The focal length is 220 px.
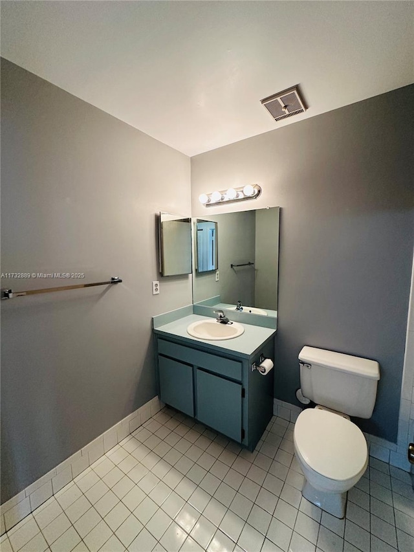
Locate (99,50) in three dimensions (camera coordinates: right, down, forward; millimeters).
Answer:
(-510, -1069, 1032)

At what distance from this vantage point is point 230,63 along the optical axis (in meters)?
1.12

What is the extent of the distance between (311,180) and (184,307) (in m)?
1.55

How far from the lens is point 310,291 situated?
1667mm

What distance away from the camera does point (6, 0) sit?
82 centimetres

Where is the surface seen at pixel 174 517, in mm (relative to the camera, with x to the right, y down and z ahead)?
(-180, 1327, 1198)

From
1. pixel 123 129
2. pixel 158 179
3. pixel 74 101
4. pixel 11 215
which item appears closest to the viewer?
pixel 11 215

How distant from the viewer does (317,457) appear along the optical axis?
3.67ft

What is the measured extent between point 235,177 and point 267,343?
1431 millimetres

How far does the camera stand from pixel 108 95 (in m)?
1.32

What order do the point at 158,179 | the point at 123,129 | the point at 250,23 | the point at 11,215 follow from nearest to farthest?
the point at 250,23 → the point at 11,215 → the point at 123,129 → the point at 158,179

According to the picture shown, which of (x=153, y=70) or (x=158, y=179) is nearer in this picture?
(x=153, y=70)

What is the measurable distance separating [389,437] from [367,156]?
187cm

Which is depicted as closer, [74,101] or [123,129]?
[74,101]

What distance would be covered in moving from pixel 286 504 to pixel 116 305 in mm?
1621

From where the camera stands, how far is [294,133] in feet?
5.35

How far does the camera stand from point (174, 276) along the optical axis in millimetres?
2088

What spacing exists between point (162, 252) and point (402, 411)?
2.04 m

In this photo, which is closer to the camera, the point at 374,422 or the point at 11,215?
the point at 11,215

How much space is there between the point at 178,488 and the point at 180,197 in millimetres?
2203

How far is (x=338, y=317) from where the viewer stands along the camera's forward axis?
5.15ft

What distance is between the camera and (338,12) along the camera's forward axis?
2.86 feet

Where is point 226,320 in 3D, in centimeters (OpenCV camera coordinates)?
(17, 40, 197)
